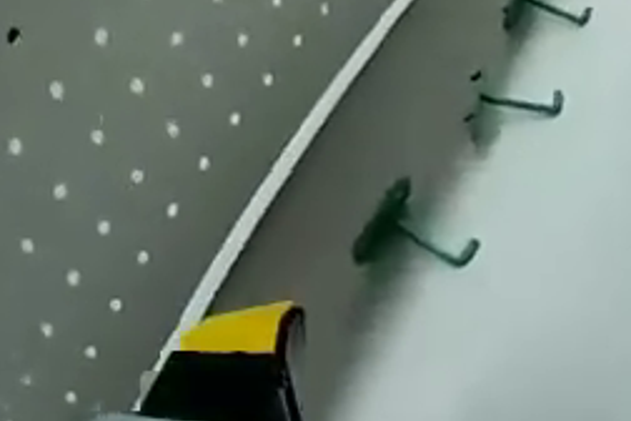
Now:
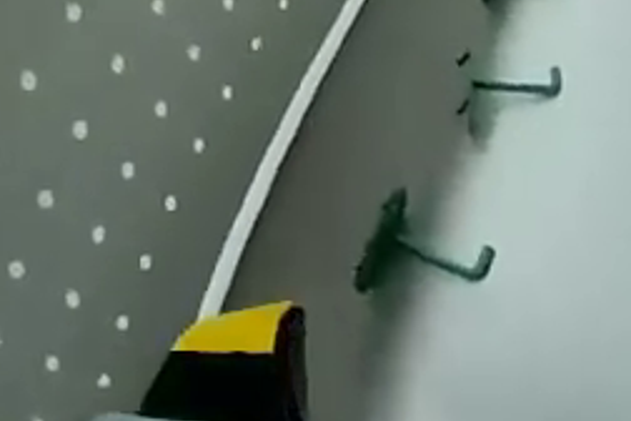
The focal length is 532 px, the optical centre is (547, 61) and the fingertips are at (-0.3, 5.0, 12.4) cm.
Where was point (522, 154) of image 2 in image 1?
[523, 162]
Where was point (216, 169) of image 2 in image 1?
[218, 185]
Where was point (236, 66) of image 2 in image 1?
[246, 95]
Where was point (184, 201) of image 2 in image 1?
[185, 210]
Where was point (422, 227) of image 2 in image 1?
[421, 215]
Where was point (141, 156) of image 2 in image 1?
[150, 166]
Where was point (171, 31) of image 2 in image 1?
[187, 60]
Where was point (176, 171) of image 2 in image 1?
[181, 183]
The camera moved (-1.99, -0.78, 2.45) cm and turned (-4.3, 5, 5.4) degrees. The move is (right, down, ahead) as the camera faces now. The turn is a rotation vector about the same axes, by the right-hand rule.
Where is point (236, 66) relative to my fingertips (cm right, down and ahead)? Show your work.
In image 1: (246, 95)
Lens distortion: too large to triangulate
Estimated depth ≈ 19.4 cm
Right of the camera ≈ -12.9 cm
Down from the camera ≈ 0.2 cm
Offset = (right, down, depth) − fingertips = (-12.9, 0.2, 19.4) − (-0.3, 5.0, 12.4) = (-12.6, -4.8, 7.0) cm
Between the fingers? no
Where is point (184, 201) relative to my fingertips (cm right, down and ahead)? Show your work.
In image 1: (185, 210)
Lens distortion: too large to triangulate
Estimated depth ≈ 16.5 cm
Right of the camera ≈ -14.1 cm
Down from the camera ≈ 5.4 cm
Offset = (right, down, depth) − fingertips = (-14.1, 5.4, 16.5) − (-0.3, 5.0, 12.4) = (-13.8, 0.4, 4.1) cm
Between the fingers? no
